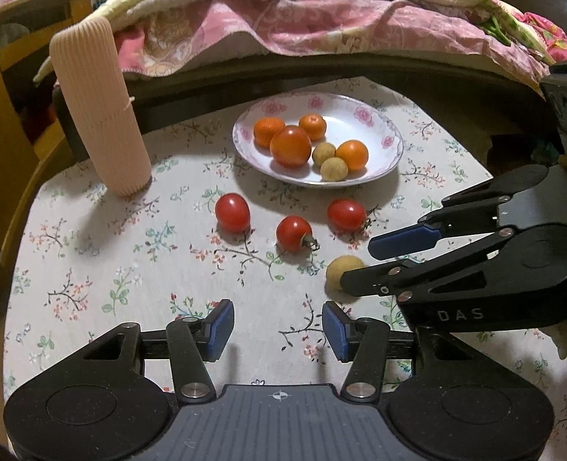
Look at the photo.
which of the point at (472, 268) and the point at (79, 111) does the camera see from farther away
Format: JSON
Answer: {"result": "point at (79, 111)"}
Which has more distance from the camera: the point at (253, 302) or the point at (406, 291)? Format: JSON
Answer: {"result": "point at (253, 302)"}
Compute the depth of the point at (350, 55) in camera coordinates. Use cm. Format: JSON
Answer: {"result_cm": 33.9}
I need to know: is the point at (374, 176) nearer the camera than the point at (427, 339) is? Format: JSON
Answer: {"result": false}
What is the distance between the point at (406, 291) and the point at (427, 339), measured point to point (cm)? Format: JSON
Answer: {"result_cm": 3.4}
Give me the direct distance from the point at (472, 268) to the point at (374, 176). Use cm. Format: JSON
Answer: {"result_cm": 15.2}
